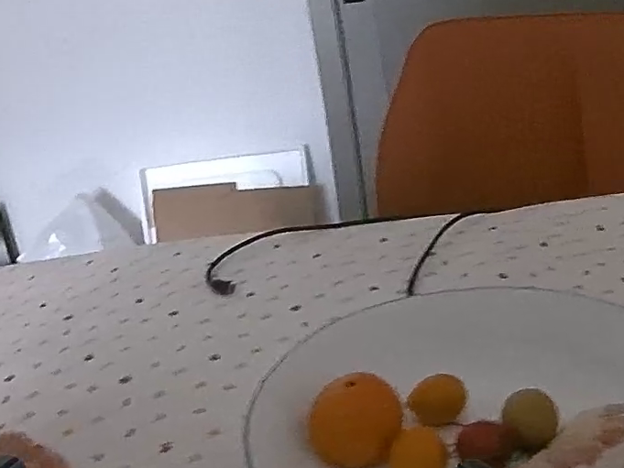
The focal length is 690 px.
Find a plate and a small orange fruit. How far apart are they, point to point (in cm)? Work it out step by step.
Plate: at (589, 351), depth ≈ 30.0 cm
Small orange fruit: at (355, 417), depth ≈ 27.4 cm
Difference across the image ≈ 12.4 cm
Depth difference = 30.0 - 27.4 = 2.6 cm
Straight-line distance = √(difference across the image² + depth difference²) = √(12.4² + 2.6²) = 12.7 cm
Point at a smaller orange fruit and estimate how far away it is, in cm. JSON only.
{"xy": [416, 458], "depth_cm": 26.0}
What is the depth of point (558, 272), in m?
0.422
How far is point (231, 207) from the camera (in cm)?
172.8
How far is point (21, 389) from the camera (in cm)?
41.6
